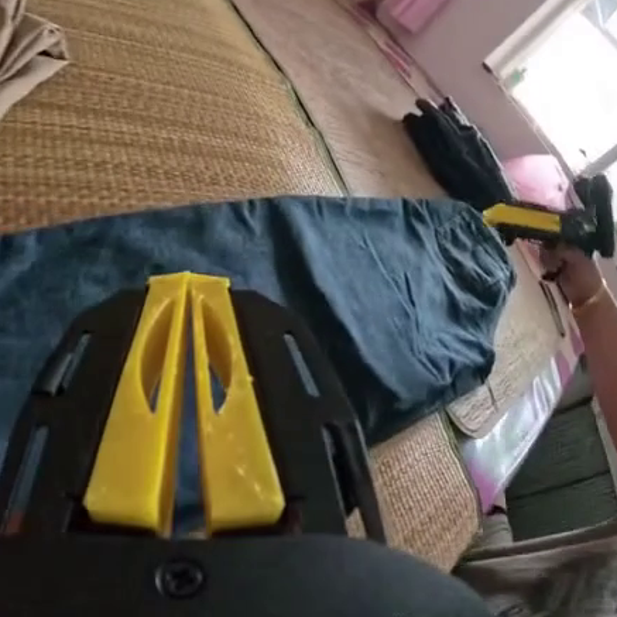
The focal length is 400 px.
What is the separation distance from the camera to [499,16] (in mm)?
2021

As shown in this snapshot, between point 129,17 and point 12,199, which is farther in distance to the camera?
point 129,17

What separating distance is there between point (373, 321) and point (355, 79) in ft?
3.248

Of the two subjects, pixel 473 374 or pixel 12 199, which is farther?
pixel 473 374

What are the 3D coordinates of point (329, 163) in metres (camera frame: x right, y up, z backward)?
(0.048, 0.269, -0.724)

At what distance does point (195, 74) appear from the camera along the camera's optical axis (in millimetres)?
559

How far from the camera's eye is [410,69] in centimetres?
204.8

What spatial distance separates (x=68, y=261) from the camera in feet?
0.921

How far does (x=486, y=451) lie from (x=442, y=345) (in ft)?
0.713

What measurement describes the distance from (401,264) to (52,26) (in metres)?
0.628

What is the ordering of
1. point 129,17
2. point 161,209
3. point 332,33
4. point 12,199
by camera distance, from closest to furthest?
point 12,199
point 161,209
point 129,17
point 332,33

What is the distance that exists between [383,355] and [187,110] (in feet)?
1.392

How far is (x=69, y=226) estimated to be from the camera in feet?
0.956

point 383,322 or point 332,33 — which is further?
point 332,33

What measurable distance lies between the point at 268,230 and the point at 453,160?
932 millimetres

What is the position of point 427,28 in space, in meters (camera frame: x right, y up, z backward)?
(0.930, 1.835, -2.305)

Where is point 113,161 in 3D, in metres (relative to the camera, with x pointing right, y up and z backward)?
(-0.199, 0.155, -0.362)

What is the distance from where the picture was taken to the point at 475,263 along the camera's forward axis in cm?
91.8

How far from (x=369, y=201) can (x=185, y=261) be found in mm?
442

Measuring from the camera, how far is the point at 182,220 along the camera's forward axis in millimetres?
379

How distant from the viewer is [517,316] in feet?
3.775

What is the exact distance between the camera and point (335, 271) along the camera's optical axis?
0.518m

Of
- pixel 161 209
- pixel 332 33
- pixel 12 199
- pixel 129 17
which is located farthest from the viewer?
pixel 332 33
